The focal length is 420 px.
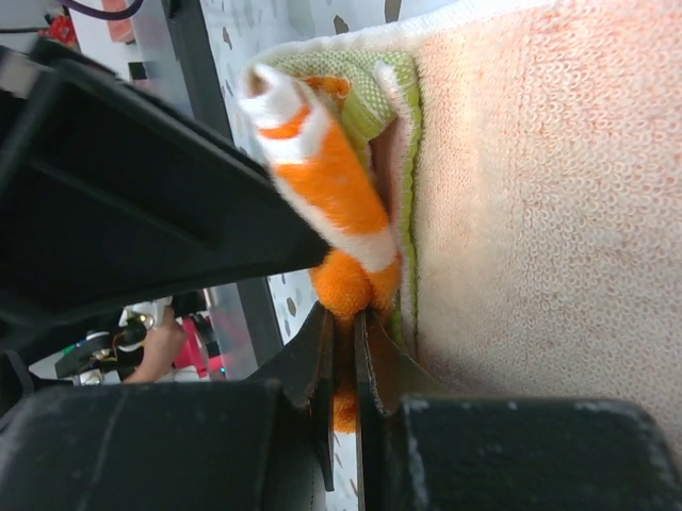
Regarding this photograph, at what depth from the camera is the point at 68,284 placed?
0.371 feet

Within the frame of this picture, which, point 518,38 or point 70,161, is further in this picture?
point 70,161

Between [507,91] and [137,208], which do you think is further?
[137,208]

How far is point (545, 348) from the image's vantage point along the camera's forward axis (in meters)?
0.094

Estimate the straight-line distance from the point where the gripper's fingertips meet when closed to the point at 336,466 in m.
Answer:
0.182

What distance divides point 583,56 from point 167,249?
0.106 meters

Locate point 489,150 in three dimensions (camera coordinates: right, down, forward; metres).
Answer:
(0.031, -0.025, 0.093)

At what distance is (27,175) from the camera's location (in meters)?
0.096

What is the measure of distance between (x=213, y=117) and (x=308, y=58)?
25.7 cm

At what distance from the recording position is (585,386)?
0.086 metres

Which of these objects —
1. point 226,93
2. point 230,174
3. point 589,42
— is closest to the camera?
point 589,42

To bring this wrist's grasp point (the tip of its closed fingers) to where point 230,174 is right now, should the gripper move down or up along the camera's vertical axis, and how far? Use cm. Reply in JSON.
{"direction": "up", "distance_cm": 4.2}

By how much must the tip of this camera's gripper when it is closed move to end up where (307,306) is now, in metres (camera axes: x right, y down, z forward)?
(-0.024, 0.008, 0.103)

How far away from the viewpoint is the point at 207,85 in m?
0.332

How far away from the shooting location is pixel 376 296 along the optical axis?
13.1 centimetres

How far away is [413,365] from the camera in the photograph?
0.292 ft

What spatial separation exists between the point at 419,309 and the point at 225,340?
0.597 meters

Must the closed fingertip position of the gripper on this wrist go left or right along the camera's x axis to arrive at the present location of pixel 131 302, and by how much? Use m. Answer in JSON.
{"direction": "left", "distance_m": 0.060}

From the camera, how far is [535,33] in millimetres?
76

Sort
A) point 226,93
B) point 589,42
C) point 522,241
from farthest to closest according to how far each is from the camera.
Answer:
1. point 226,93
2. point 522,241
3. point 589,42

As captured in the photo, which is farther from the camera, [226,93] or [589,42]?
[226,93]

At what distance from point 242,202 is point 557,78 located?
0.081 meters

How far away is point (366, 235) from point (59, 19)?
2.476 m

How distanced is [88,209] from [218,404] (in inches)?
3.75

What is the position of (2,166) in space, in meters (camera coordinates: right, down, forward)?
(-0.077, -0.021, 0.092)

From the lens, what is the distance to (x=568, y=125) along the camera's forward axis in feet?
0.248

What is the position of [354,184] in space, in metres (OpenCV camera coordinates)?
(0.001, -0.019, 0.105)
